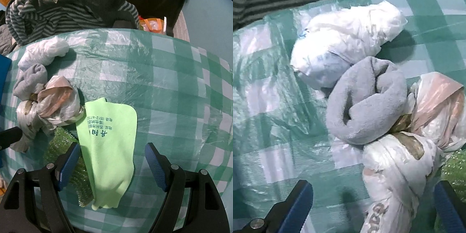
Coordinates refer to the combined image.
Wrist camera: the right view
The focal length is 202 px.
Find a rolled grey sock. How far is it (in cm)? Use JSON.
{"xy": [370, 108], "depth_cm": 12.0}
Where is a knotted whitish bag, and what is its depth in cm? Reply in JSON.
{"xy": [400, 180], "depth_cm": 12.3}
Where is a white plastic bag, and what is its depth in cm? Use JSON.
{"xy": [347, 45], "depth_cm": 12.6}
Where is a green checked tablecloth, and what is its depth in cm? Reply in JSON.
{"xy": [248, 137], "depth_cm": 15.5}
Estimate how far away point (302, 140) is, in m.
0.158
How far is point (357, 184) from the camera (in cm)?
16.1
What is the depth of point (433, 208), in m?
0.165
